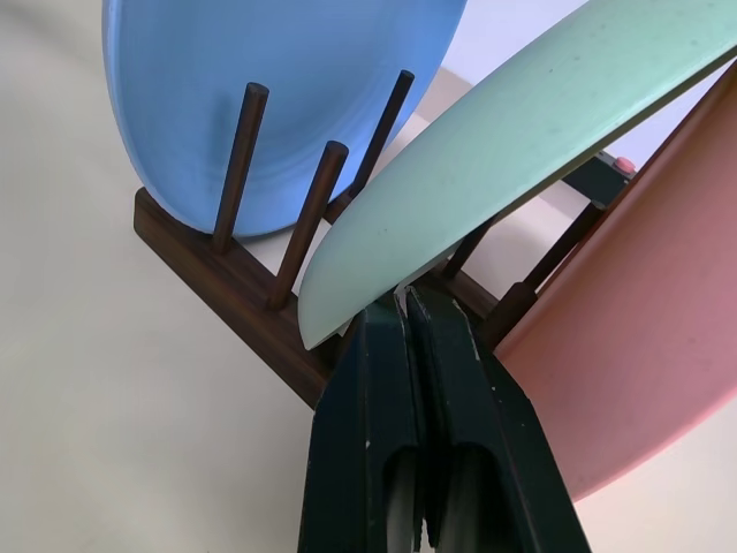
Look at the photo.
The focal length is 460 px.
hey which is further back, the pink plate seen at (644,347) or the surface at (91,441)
surface at (91,441)
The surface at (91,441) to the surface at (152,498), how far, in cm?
2.8
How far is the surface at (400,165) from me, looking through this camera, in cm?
9.2
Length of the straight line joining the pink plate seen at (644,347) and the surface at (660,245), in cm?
2.0
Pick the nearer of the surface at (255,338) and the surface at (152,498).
surface at (152,498)
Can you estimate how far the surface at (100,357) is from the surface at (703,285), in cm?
18.2
